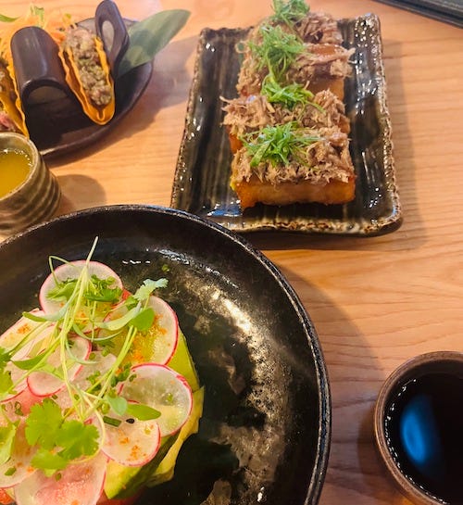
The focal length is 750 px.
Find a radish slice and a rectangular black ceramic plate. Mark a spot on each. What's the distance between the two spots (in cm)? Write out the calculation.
Radish slice: pixel (73, 274), depth ≈ 40.1 cm
Rectangular black ceramic plate: pixel (296, 217), depth ≈ 44.5 cm
Difference in the image plane ≈ 12.8 cm
Depth difference = 44.5 − 40.1 = 4.4 cm
Total distance = √(difference in the image plane² + depth difference²) = √(12.8² + 4.4²) = 13.5 cm
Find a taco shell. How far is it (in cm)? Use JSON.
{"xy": [89, 74], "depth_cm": 49.7}
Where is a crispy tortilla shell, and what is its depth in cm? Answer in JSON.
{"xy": [80, 88], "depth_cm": 49.9}
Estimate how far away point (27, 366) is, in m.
0.358
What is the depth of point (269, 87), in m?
0.473
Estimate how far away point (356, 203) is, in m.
0.449
